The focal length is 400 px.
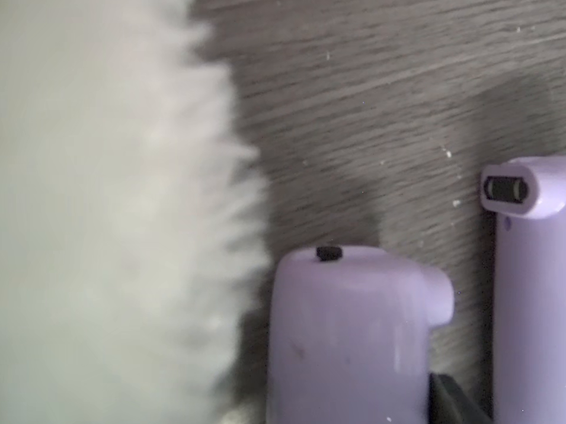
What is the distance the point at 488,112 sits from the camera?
11.5 cm

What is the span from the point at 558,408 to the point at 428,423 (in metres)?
0.034

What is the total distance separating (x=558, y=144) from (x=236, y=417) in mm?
124

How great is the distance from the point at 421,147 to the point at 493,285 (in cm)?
4.8

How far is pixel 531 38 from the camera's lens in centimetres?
11.5

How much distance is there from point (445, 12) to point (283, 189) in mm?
66

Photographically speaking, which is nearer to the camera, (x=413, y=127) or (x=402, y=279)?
(x=402, y=279)

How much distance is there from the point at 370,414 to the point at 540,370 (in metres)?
0.047

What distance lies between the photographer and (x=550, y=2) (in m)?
0.115

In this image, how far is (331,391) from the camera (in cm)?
8.4

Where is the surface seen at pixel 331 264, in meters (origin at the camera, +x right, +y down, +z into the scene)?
(0.011, 0.010, 0.088)

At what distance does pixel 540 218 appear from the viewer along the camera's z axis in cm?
9.3

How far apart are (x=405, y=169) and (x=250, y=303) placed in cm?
5.5

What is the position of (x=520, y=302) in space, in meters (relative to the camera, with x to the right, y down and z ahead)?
(0.061, 0.021, 0.101)

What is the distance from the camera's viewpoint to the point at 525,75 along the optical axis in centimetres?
11.6

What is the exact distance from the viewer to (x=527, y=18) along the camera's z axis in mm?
113

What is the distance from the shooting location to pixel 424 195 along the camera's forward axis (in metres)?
0.114

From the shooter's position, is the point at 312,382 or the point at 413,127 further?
the point at 413,127

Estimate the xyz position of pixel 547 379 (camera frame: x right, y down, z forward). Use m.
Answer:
(0.063, 0.037, 0.095)

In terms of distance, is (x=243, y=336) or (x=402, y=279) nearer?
(x=402, y=279)

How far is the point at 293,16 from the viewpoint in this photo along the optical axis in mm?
97
